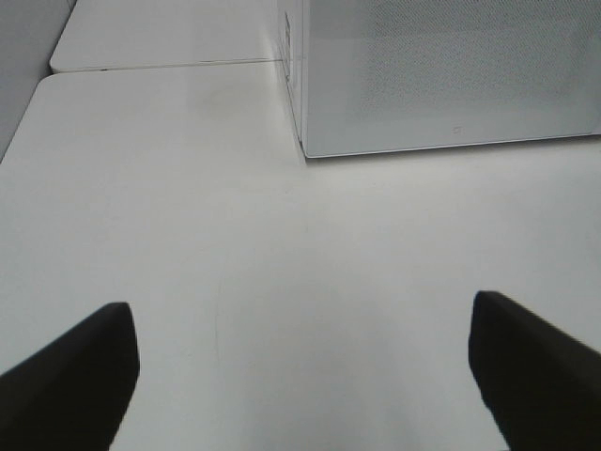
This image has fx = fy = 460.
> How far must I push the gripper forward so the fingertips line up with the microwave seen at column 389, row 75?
~0.375 m
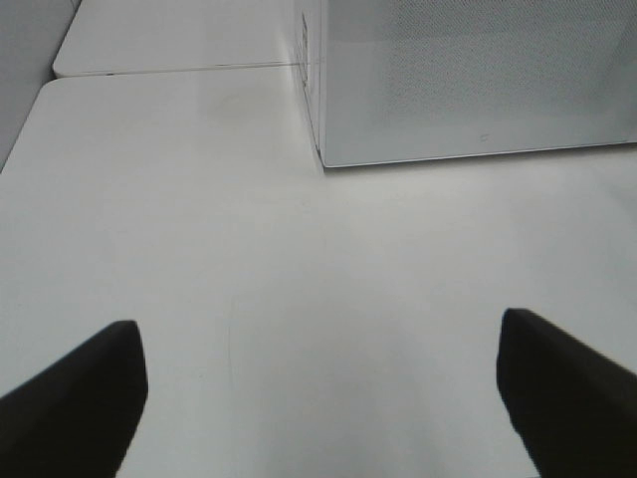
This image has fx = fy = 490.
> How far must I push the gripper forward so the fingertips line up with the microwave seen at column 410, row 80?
~0.375 m
